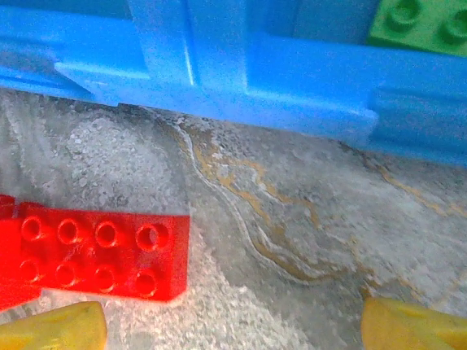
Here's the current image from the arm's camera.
* **Up/down (gripper camera) from the gripper's centerline to the green lego seen at (430, 30):** up
* **the green lego seen at (430, 30) horizontal offset from tool tip (mm):** 63 to the right
* **depth at the green lego seen at (430, 30) (mm):** 100
